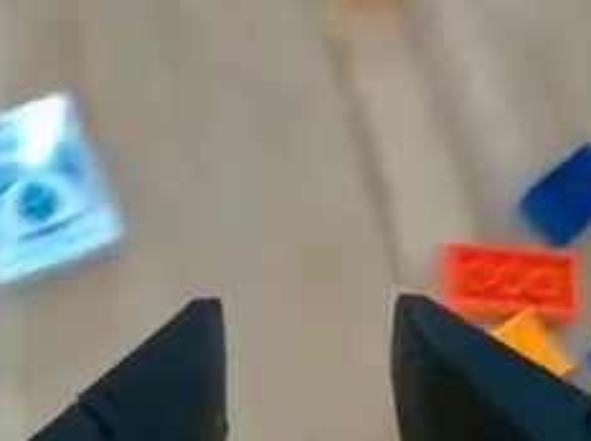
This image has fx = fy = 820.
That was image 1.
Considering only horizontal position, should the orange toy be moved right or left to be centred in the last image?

Left.

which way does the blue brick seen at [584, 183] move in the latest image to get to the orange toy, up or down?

Down.

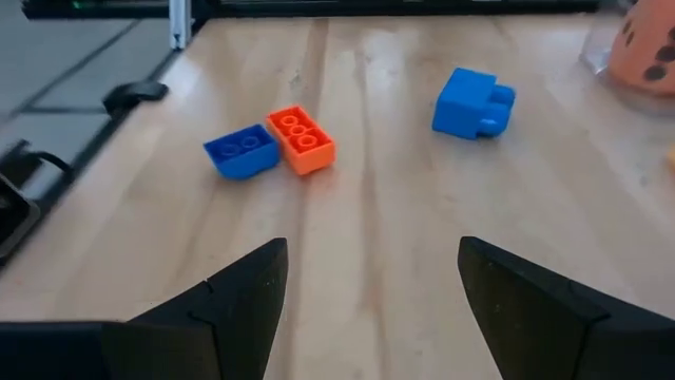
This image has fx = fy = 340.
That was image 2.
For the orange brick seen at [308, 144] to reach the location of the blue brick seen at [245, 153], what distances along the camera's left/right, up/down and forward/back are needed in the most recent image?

4.7 centimetres left; 0.8 centimetres down; 0.9 centimetres back.

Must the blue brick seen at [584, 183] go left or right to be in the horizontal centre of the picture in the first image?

Left.

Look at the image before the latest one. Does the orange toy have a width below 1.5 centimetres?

No.

